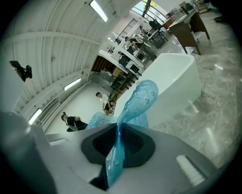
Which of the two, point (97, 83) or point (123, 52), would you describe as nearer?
point (123, 52)

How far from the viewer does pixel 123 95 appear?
1.382m

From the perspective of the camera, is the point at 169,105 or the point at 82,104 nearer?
the point at 169,105

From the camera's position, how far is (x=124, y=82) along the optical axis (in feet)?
11.279

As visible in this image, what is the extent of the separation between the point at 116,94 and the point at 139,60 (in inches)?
106.87

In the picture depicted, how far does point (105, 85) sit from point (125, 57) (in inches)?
135.93

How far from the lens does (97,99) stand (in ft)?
14.358

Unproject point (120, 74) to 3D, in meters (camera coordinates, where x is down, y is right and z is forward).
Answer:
(-1.182, 0.021, 3.021)

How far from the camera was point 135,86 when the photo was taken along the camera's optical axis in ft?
3.533

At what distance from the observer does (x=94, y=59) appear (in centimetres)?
309.9

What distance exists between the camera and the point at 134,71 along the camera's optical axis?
9.085 feet

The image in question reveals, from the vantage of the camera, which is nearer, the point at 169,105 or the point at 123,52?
the point at 169,105

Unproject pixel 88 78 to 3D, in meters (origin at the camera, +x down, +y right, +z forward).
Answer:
(-1.376, -2.545, 4.195)

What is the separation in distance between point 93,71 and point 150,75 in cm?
456.5

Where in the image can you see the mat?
(142, 98)

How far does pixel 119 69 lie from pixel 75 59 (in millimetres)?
2440

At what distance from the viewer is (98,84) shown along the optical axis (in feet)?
17.902

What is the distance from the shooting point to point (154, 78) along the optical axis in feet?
2.207
